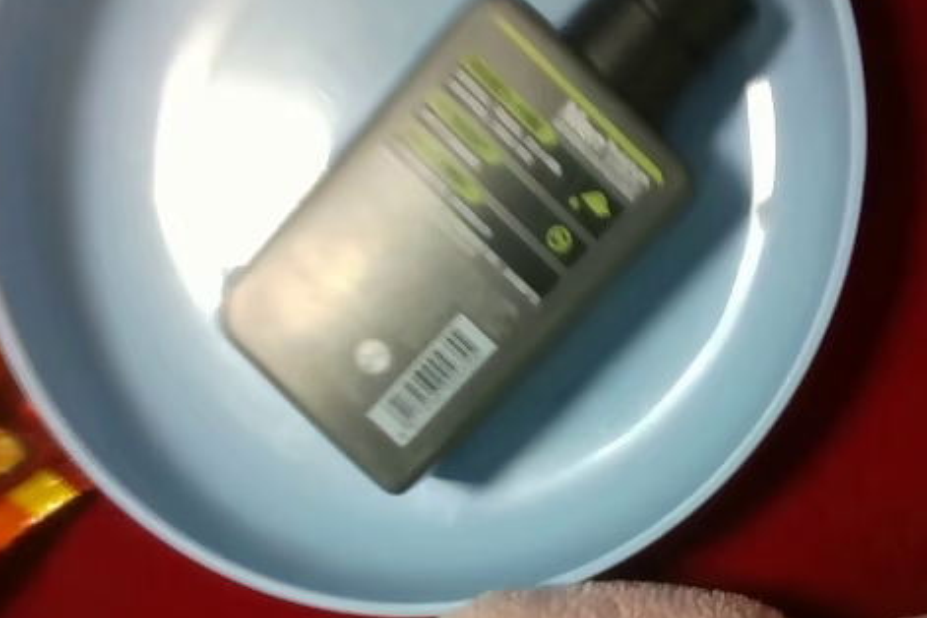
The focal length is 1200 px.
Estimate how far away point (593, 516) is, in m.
0.29
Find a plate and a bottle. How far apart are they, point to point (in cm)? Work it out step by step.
Plate: pixel (733, 382), depth ≈ 28.4 cm
Bottle: pixel (467, 225), depth ≈ 25.7 cm
Offset across the image ≈ 7.0 cm
Depth offset = 28.4 - 25.7 = 2.7 cm
Total distance = sqrt(offset across the image^2 + depth offset^2) = sqrt(7.0^2 + 2.7^2) = 7.5 cm
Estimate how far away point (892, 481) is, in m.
0.29
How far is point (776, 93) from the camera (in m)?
0.28
